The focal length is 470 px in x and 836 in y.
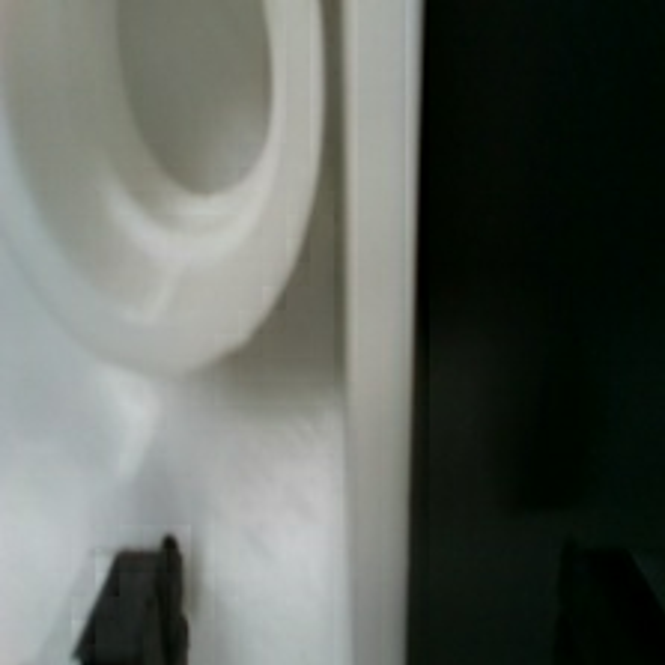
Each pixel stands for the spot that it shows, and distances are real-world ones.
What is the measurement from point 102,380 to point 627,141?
88 millimetres

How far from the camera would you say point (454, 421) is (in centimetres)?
7.5

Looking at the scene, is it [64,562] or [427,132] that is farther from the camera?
[64,562]

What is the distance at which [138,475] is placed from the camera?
8.4 centimetres

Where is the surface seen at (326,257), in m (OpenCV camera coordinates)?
(-0.001, -0.007, 0.075)

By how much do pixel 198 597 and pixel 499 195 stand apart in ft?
0.223

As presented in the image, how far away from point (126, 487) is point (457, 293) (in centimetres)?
6.0

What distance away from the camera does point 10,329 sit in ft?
0.253

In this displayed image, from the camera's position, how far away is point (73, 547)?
3.42 inches

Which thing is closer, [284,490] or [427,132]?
[427,132]

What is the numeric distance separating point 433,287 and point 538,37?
2.6 centimetres

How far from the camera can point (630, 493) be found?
0.286 feet

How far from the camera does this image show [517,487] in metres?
0.077

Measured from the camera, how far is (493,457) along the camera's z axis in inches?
3.01

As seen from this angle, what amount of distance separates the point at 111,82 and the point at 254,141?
2.0 centimetres

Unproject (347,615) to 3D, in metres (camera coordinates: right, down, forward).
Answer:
(0.003, 0.031, 0.092)

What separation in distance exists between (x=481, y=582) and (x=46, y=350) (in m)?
0.076

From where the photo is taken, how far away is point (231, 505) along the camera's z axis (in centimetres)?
8.6

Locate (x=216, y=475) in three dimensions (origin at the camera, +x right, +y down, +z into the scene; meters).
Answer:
(-0.021, 0.014, 0.085)

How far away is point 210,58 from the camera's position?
0.227 ft
